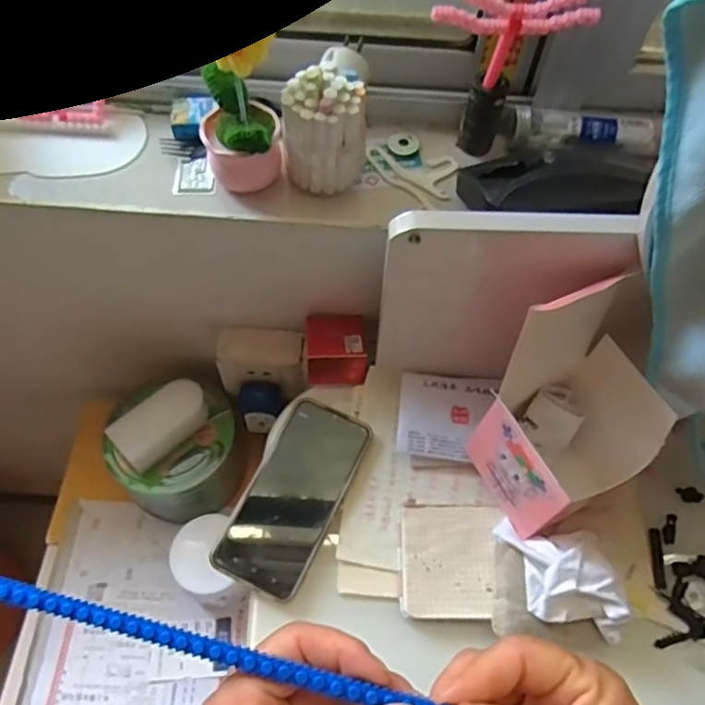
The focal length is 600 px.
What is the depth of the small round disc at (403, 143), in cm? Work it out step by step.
Opposite edges: (386, 144), (420, 144)
Real span: about 2.8 cm
Span in pixels = 420 - 386 = 34 px
Depth = focal length * real span / span in pixels = 600 * 2.8 / 34 = 49.4 cm
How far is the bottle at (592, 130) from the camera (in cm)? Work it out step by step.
Opposite edges: (503, 127), (660, 137)
Real span: about 12.8 cm
Span in pixels = sqrt((660 - 503)^2 + (137 - 127)^2) = 157 px
Depth = focal length * real span / span in pixels = 600 * 12.8 / 157 = 48.9 cm
